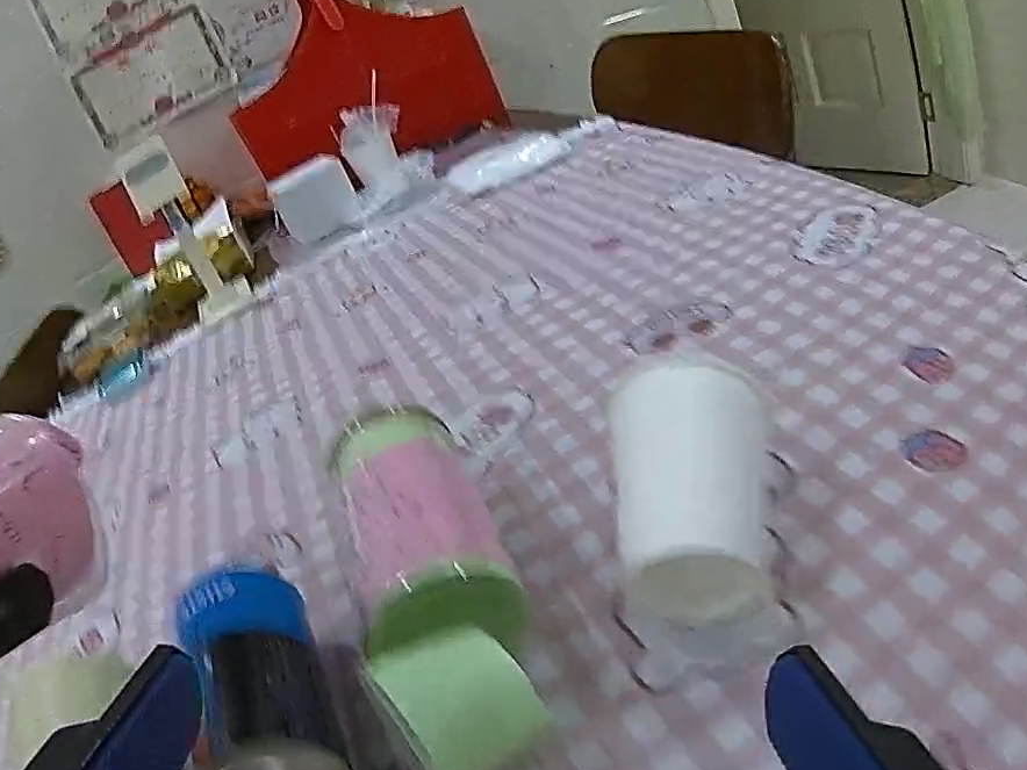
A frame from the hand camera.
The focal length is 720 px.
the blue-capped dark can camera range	221 mm
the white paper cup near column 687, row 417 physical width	57 mm
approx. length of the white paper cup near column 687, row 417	106 mm
